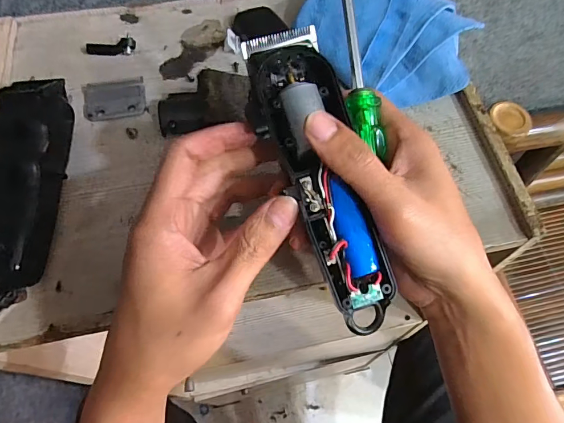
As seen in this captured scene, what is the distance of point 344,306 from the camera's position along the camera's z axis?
0.218 meters

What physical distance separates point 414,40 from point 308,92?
6.01 inches

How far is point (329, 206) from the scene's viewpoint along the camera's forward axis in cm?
22.5

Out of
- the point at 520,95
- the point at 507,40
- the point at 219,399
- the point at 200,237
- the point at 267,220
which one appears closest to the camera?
the point at 267,220

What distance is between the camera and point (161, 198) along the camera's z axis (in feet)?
0.712

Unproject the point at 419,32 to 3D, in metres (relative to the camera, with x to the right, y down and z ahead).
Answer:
(0.112, -0.146, 0.323)

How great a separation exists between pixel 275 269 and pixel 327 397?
3.004ft

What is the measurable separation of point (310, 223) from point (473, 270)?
0.094 meters

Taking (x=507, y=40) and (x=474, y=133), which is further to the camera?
(x=507, y=40)

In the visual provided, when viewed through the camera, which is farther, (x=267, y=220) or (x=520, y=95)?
(x=520, y=95)

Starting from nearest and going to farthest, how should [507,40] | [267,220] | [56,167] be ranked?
[267,220] < [56,167] < [507,40]

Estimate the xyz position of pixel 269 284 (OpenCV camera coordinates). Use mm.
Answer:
(-8, 50, 279)

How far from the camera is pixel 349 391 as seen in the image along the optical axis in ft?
3.521

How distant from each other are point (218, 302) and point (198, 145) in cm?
8.6

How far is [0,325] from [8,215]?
0.071 m

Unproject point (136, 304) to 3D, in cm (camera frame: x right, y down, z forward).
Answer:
(-7.3, 4.7, 21.3)

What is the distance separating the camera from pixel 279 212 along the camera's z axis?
22.4 cm

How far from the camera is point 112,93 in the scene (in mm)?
354

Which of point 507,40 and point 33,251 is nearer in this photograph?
point 33,251

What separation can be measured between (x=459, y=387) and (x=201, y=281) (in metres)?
0.191

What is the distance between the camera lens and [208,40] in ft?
1.249

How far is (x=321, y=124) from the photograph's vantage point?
20.8cm

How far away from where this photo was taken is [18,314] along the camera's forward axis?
280 millimetres
